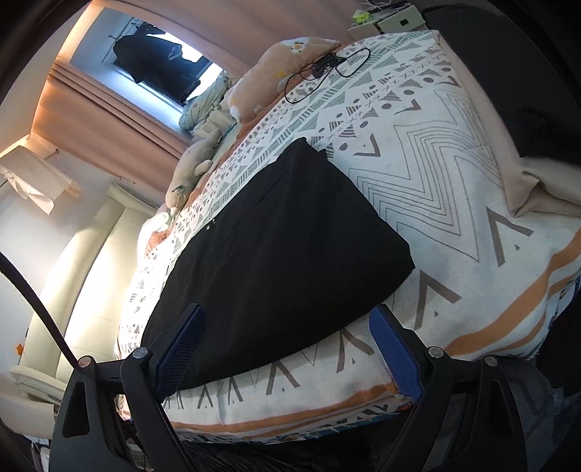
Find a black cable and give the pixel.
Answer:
(322, 72)

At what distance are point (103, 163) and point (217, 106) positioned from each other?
1.107 metres

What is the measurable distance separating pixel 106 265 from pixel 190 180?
2.590 ft

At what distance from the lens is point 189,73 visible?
1.515 meters

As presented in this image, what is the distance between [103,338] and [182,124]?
168.3 centimetres

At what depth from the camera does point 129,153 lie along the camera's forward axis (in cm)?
141.1

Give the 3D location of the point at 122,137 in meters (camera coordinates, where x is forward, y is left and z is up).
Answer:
(1.297, 1.325, 0.881)

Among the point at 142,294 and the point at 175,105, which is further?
the point at 175,105

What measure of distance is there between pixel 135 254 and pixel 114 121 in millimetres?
1068

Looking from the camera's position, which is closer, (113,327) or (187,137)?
(113,327)

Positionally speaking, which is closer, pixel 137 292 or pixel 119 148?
pixel 137 292

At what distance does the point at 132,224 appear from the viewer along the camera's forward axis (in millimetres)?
1539

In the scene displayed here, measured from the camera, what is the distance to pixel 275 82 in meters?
0.910

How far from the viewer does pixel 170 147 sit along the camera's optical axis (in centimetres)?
147.6

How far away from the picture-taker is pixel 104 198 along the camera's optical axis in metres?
1.469

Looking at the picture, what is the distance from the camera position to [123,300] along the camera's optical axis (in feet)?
3.519

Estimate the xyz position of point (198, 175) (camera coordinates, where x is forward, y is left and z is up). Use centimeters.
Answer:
(131.0, 58.0, 46.1)

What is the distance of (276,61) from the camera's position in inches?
34.50
